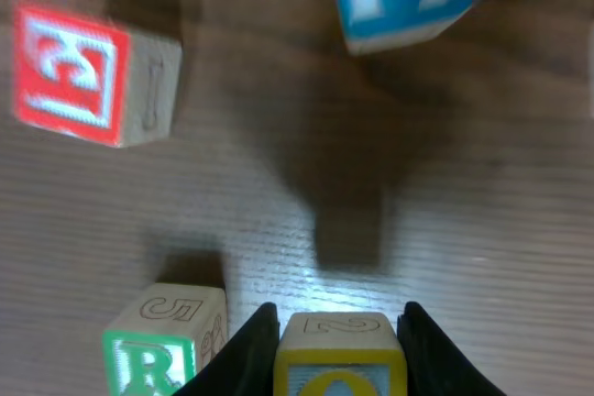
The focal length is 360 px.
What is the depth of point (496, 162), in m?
0.119
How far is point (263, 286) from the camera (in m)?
0.137
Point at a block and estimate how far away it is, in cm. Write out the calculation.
Position in the image: (97, 69)
Opposite edges: (78, 136), (104, 22)
Size in the image = sqrt((104 - 78)^2 + (136 - 22)^2) = 117 px
True size: about 3.0 cm
Depth = focal length * true size / size in the image = 360 * 3.0 / 117 = 9.2 cm
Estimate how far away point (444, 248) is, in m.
0.129
